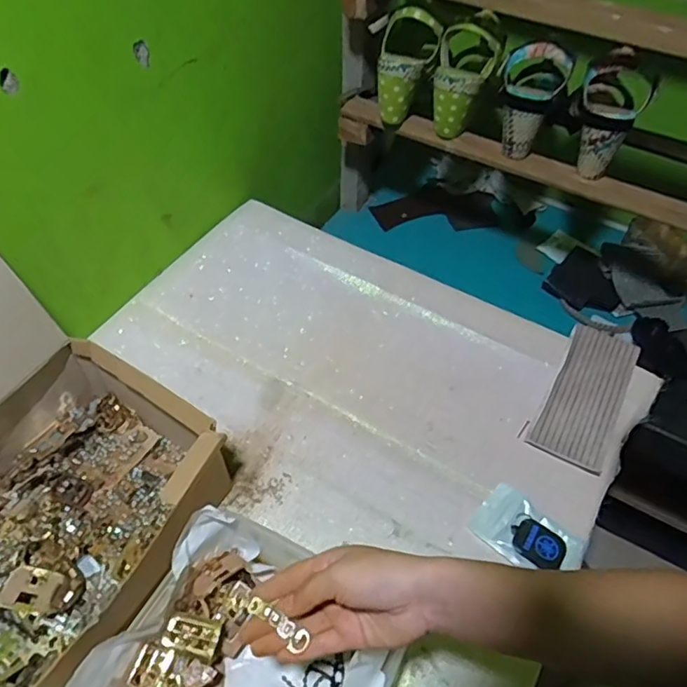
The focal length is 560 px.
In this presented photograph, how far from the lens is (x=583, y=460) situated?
1.975 ft

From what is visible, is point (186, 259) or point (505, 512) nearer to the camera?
point (505, 512)

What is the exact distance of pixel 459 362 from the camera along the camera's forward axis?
679mm

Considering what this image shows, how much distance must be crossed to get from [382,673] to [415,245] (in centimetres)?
73.1

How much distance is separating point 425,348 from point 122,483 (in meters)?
0.37

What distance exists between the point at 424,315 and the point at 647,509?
2.301 ft

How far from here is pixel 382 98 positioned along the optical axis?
0.78 metres

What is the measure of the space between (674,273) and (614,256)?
100 millimetres

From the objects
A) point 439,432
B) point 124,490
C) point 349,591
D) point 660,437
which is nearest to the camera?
point 349,591

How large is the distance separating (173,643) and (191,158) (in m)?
0.54

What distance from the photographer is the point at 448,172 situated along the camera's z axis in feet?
3.64

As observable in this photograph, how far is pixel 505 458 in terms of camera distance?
2.005 ft

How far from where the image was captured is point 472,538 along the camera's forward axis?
55.5 centimetres

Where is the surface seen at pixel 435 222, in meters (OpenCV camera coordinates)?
(0.166, -0.218, 1.014)

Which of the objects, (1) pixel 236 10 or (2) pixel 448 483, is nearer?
(2) pixel 448 483

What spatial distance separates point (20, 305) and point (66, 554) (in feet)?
0.75

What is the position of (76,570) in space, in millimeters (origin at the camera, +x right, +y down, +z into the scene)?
(-229, 195, 484)

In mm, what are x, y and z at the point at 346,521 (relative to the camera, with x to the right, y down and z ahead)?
(3, 180, 569)

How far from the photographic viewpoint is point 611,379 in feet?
2.14

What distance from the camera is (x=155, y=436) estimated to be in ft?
1.98

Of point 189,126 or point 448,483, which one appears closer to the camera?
point 448,483

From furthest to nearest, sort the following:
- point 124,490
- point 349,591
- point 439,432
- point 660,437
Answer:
1. point 660,437
2. point 439,432
3. point 124,490
4. point 349,591

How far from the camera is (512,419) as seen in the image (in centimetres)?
64.0
